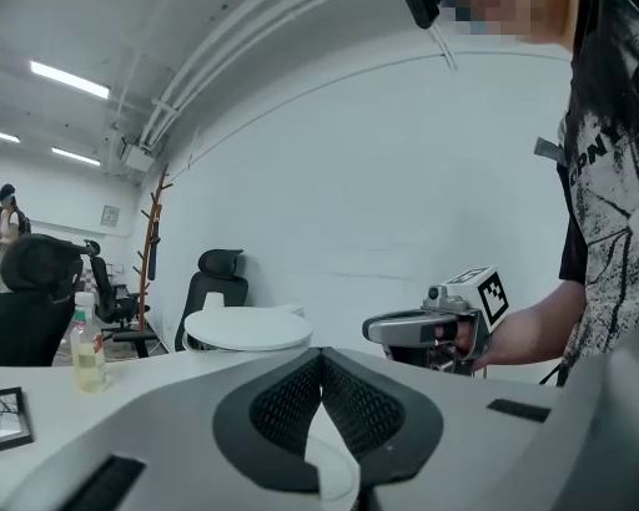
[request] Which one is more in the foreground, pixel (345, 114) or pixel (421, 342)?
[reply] pixel (421, 342)
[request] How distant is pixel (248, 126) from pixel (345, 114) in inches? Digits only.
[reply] 34
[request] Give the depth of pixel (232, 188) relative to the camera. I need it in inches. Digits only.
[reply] 48
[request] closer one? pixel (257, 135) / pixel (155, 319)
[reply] pixel (257, 135)
